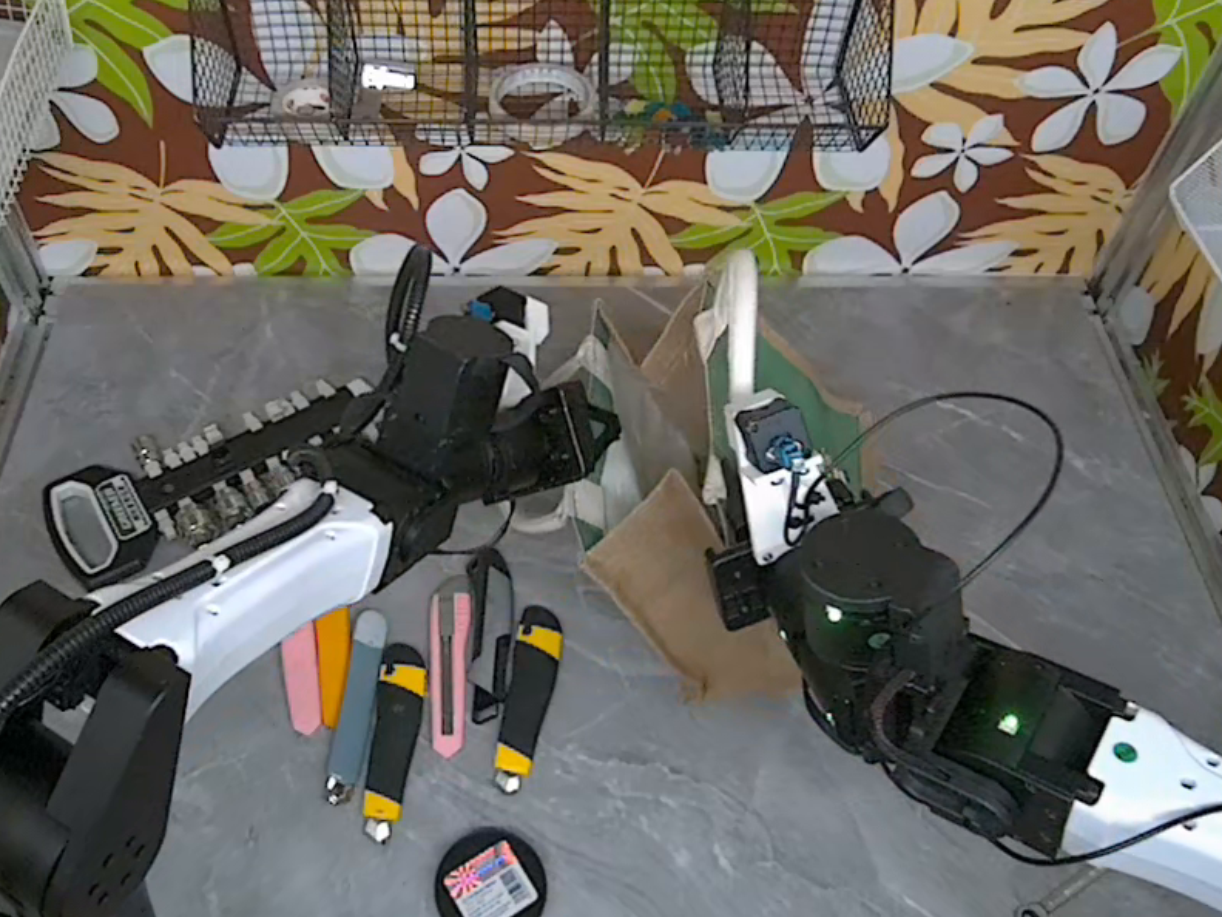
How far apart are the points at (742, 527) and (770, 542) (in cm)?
1.9
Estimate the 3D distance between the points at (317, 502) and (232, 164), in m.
0.639
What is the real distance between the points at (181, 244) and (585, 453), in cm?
65.0
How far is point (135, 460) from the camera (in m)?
1.067
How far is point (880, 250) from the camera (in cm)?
124.1
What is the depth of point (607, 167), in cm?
114.9
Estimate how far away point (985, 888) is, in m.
0.842
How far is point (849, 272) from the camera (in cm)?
127.0
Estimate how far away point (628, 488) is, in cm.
86.6
